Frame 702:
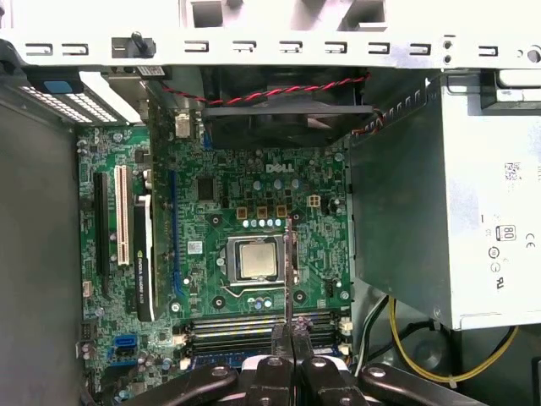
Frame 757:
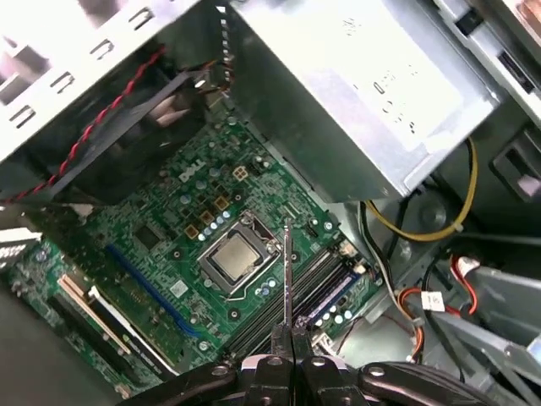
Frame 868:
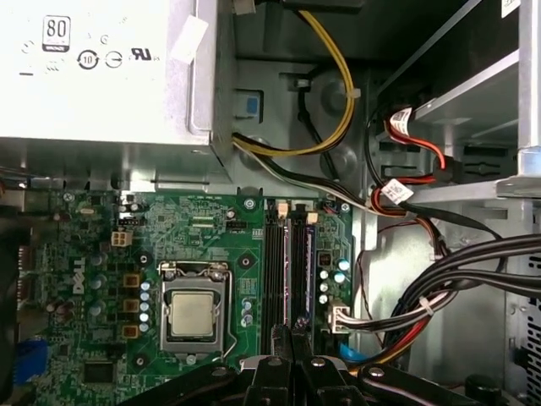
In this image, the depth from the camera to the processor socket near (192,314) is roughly 243 millimeters.
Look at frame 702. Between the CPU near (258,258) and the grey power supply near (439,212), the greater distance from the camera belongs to the CPU.
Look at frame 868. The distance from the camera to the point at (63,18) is 108 millimeters.
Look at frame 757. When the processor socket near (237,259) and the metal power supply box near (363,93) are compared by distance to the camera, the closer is the metal power supply box.
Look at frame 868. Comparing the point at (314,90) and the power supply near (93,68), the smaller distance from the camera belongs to the power supply near (93,68).
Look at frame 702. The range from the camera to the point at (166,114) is 273 millimeters.
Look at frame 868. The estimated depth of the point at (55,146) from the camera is 123 millimeters.
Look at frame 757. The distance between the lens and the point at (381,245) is 333 millimeters.
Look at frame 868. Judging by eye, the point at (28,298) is 239 millimeters from the camera.
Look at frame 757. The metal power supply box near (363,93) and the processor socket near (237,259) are 183 millimeters apart.
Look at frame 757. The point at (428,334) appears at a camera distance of 302 millimeters.
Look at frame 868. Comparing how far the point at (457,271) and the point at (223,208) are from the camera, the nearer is the point at (457,271).
